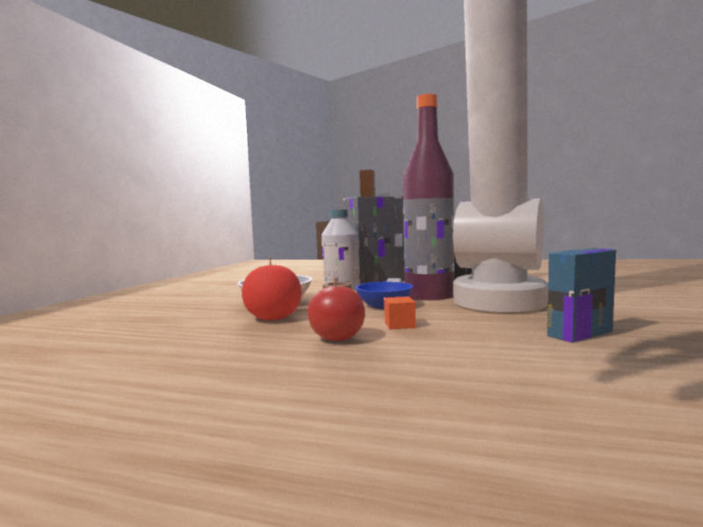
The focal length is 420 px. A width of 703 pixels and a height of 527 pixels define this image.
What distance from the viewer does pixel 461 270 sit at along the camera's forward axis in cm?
69.7

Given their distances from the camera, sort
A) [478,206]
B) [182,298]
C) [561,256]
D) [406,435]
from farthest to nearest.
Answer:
[182,298], [478,206], [561,256], [406,435]

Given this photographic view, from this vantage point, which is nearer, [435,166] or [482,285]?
[482,285]

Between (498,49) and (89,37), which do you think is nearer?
(498,49)

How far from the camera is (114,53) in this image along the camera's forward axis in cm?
80.8

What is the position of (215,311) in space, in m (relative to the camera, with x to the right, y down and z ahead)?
(-0.194, 0.069, 0.597)

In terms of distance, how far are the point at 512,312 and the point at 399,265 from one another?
0.299m

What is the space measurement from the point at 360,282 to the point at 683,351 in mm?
481

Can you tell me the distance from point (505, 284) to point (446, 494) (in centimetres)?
38.4

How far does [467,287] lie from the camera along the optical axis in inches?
21.44

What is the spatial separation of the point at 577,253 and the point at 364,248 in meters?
0.406

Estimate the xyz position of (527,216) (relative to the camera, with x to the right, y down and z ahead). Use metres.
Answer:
(0.216, -0.058, 0.511)

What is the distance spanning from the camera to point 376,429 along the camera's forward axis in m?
0.255

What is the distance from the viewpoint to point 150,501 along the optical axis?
19.8cm

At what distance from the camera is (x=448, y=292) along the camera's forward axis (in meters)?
0.624

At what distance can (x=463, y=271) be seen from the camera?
0.699 meters

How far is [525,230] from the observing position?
1.667 ft
